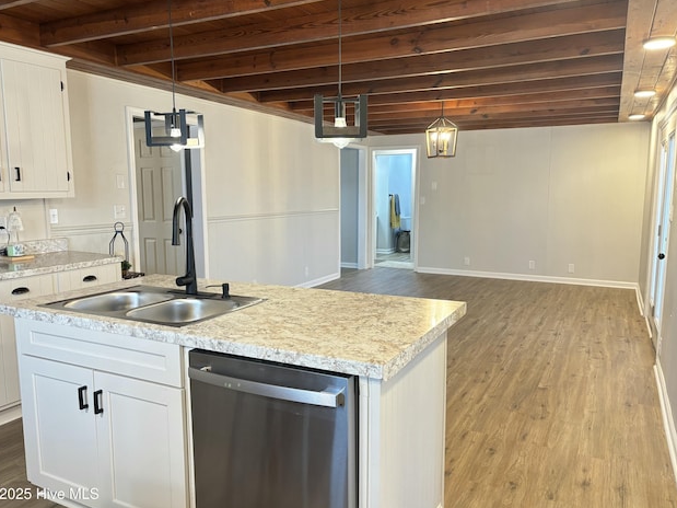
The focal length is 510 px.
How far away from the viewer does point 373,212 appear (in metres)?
8.81

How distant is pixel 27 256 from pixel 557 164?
22.2ft

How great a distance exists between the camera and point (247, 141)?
580 centimetres

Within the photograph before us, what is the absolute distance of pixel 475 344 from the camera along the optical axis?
4623mm

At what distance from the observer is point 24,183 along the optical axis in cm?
336

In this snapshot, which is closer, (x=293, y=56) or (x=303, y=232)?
(x=293, y=56)

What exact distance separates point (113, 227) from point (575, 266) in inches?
247

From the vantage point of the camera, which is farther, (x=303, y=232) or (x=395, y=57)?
(x=303, y=232)

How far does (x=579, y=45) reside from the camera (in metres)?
3.57

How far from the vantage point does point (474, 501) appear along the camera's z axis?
2322 mm

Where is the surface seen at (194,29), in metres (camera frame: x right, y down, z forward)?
(-1.04, -1.61, 3.65)

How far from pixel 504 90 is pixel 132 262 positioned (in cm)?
388

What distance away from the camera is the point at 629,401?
339 cm

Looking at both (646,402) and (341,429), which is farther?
(646,402)

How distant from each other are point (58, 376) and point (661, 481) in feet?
9.23

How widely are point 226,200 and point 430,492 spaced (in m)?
4.13

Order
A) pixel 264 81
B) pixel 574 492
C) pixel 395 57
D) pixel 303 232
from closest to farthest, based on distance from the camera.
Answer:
1. pixel 574 492
2. pixel 395 57
3. pixel 264 81
4. pixel 303 232

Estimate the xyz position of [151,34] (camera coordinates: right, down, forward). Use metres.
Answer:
(-1.37, -1.61, 3.73)

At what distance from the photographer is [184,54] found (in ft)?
12.4

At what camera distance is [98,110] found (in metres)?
4.09

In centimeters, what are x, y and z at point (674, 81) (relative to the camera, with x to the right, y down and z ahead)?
(267, -137, 405)

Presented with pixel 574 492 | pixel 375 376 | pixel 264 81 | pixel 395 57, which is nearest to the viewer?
pixel 375 376

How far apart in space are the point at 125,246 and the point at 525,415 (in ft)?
11.1
